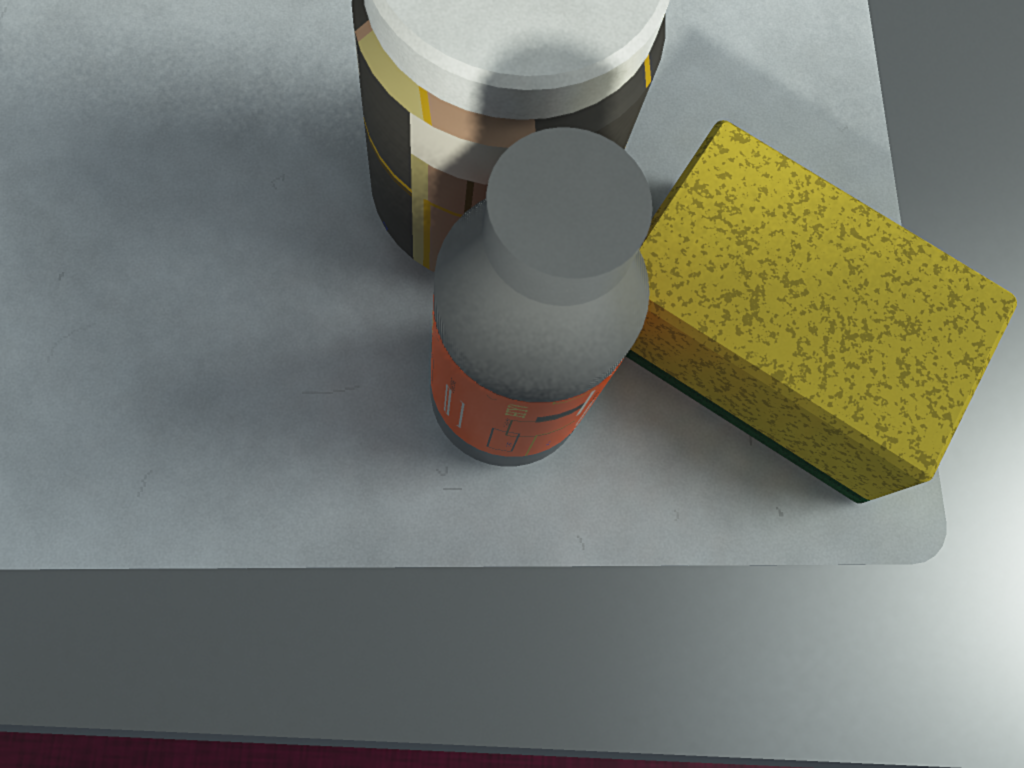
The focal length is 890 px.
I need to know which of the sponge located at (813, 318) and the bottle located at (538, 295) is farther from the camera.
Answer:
sponge
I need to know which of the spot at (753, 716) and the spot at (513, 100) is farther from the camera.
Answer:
spot at (753, 716)
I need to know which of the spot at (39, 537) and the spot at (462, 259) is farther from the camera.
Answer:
spot at (39, 537)
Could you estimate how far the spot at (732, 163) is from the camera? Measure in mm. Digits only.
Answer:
262
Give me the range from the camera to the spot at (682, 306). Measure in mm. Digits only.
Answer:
247
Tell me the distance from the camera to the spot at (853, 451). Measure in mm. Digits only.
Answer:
249
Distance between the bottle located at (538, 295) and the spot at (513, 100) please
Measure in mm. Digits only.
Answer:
52
